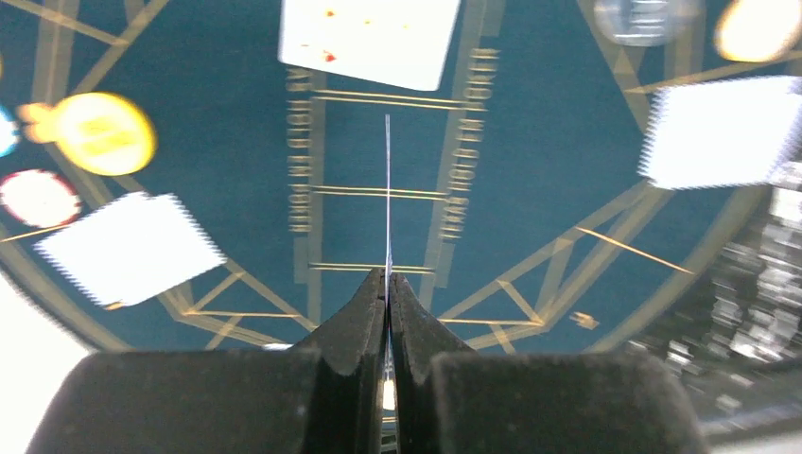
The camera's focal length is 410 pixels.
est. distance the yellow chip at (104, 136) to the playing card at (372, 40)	6.9 inches
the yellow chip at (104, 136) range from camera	9.8 inches
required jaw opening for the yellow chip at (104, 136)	2.3 inches
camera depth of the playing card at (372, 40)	9.3 inches
